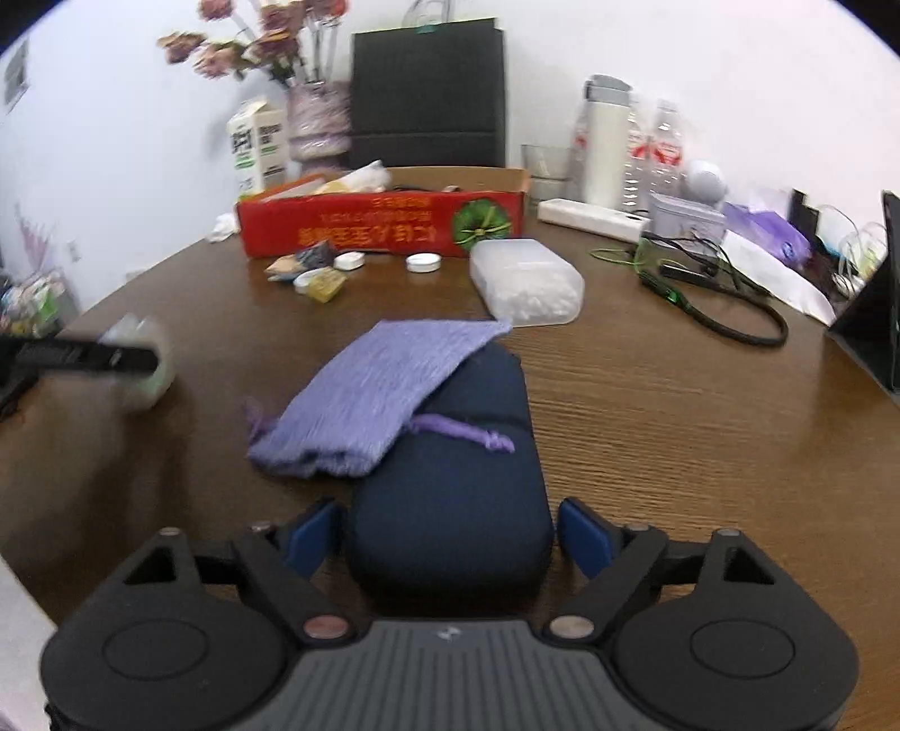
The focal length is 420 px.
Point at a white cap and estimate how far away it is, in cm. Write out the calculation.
Location: (420, 262)
Edge pixels: (405, 262), (440, 262)
Size in the image = 440 - 405 = 35 px
Physical size ~ 3.3 cm
Distance = focal length * physical size / size in the image = 420 * 3.3 / 35 = 39.6 cm
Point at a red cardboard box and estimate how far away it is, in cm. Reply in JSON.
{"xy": [286, 219], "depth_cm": 40.4}
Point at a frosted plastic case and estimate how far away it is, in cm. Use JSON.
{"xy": [523, 283], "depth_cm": 27.3}
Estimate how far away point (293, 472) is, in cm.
17.8
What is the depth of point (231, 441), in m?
0.20
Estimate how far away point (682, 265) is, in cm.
42.1
